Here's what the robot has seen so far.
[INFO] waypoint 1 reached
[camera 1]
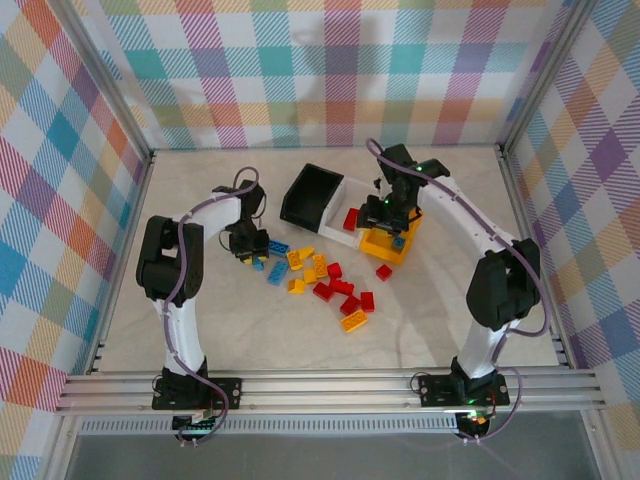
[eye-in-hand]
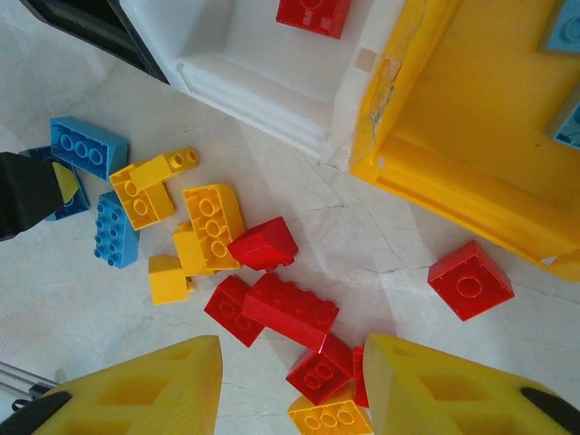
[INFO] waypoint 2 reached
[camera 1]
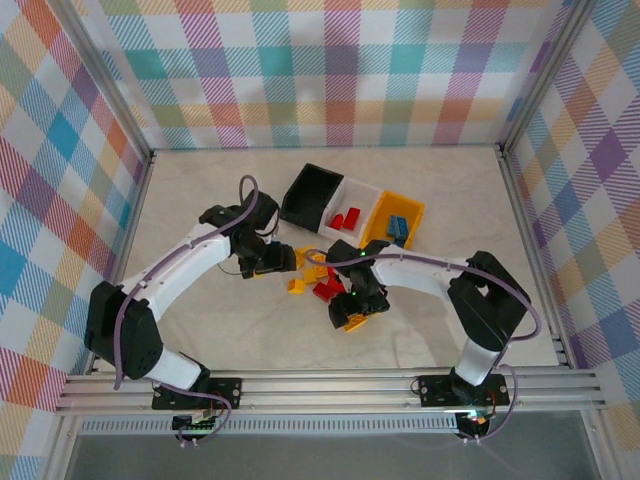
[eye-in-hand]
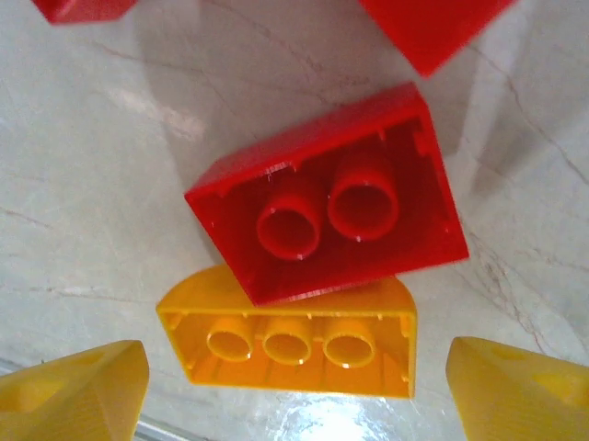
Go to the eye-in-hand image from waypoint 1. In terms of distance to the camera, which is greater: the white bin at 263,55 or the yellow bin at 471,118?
The white bin
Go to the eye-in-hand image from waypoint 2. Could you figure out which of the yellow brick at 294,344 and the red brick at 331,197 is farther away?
The yellow brick
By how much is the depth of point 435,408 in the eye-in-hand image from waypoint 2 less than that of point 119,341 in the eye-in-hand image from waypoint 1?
26.5cm
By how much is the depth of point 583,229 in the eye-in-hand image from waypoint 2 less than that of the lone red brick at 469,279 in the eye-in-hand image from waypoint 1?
11.1cm
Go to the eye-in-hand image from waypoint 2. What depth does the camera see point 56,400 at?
6.3cm
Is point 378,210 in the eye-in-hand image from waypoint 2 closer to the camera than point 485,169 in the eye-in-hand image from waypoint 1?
Yes
